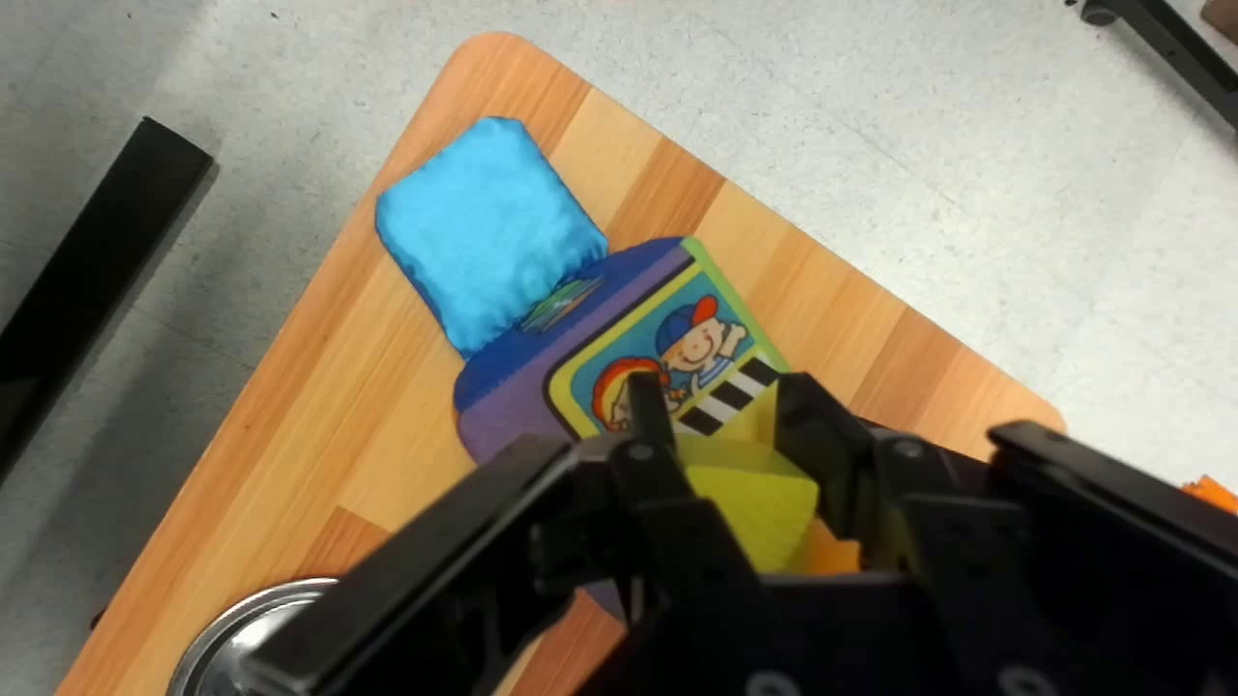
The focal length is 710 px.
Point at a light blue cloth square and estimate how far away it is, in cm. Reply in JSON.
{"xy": [487, 233], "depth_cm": 25.3}
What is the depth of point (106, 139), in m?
0.715
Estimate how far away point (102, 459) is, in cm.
74.1
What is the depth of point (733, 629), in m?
0.081
